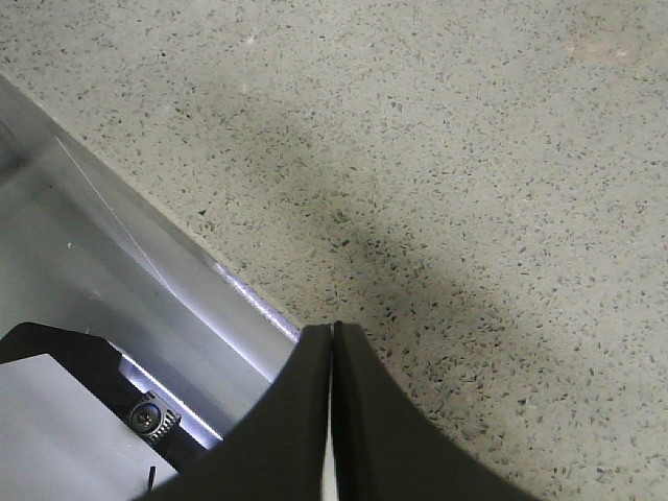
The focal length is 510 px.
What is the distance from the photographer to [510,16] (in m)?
0.29

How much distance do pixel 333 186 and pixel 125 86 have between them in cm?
11.5

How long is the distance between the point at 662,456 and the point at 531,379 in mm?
58

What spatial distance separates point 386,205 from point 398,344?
2.58 inches

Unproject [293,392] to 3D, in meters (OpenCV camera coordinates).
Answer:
(-0.006, 0.025, 0.083)

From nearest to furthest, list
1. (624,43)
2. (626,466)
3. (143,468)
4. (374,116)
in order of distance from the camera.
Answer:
1. (626,466)
2. (374,116)
3. (624,43)
4. (143,468)

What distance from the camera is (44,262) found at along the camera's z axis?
988 mm

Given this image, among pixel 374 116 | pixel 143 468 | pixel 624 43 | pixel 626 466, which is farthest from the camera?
pixel 143 468

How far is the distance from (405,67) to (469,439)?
0.606ft

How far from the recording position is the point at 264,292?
223mm

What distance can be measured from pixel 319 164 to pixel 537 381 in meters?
0.14

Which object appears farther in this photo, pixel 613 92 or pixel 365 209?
pixel 613 92

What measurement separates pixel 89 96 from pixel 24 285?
0.87m

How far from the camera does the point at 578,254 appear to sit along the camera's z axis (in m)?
0.24

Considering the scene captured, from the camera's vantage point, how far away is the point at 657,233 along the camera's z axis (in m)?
0.25

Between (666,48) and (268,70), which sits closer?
(268,70)

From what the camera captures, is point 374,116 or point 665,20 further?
point 665,20

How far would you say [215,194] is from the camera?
23.8 cm

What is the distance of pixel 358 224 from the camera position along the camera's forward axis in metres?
0.24

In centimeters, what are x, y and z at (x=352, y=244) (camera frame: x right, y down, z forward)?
(1.0, 0.3, 23.3)

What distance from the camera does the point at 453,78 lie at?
274mm

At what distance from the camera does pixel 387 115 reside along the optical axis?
262mm

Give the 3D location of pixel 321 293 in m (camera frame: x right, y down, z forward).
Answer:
(-0.004, 0.024, 0.224)
